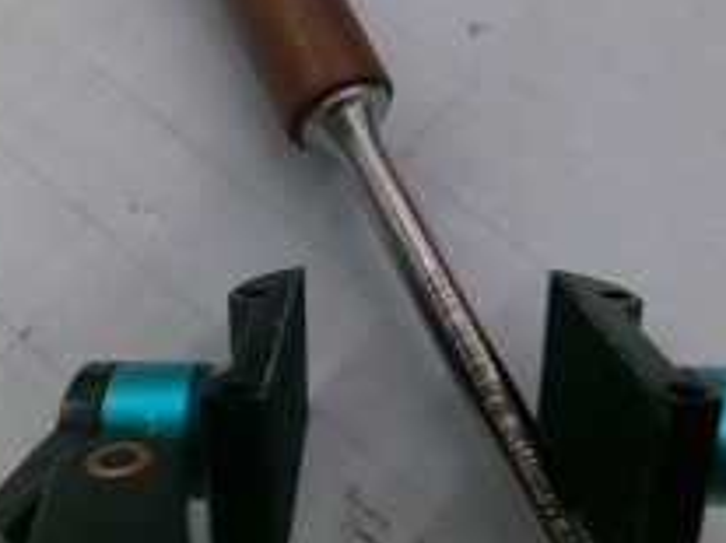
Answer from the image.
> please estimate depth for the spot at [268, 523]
The camera is 7.1 cm from the spot at [268, 523].
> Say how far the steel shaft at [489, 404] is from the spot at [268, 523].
2.9 cm or so.
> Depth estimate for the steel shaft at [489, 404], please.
8.7 cm from the camera.
